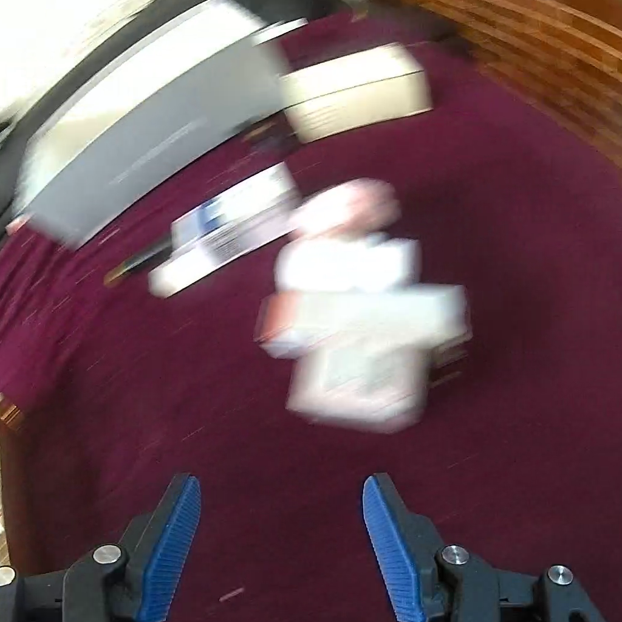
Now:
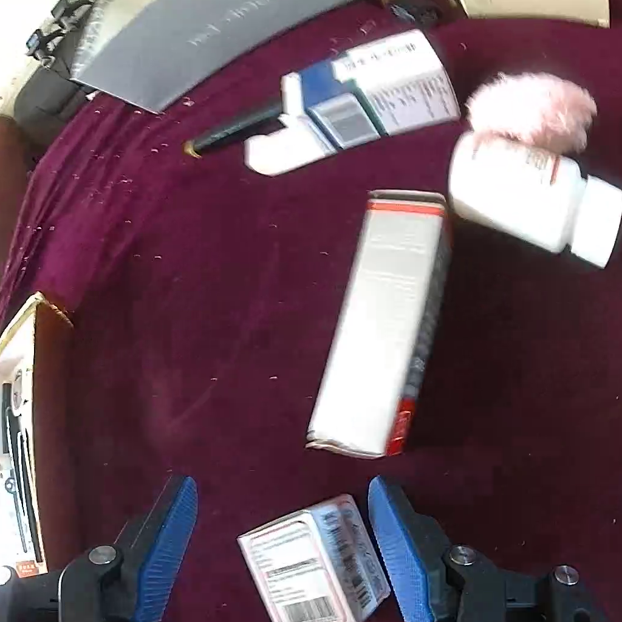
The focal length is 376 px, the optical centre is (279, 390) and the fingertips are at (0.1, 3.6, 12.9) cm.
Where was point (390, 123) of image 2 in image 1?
[258, 240]
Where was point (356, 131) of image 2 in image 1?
[235, 249]
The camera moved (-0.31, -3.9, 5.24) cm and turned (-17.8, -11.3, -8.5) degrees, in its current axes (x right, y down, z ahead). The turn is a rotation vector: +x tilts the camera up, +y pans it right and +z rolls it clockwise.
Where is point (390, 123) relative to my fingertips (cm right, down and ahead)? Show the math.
Same point in image 1: (258, 240)
Lens distortion: too large to triangulate
Depth ~ 13.6 cm
Right of the camera ~ 5.2 cm
Down from the camera ~ -12.4 cm
Offset = (right, down, depth) - fingertips = (5.2, -12.4, 13.6) - (0.1, 3.6, 12.9) = (5.1, -16.0, 0.7) cm
Would closing now pinch that exact spot? no
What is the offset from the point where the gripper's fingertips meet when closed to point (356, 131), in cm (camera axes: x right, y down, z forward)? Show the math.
Same point in image 1: (235, 249)
Lens distortion: too large to triangulate
Depth ~ 14.4 cm
Right of the camera ~ 3.7 cm
Down from the camera ~ -12.3 cm
Offset = (right, down, depth) - fingertips = (3.7, -12.3, 14.4) - (0.1, 3.6, 12.9) = (3.6, -15.9, 1.5) cm
Would closing now pinch that exact spot? no
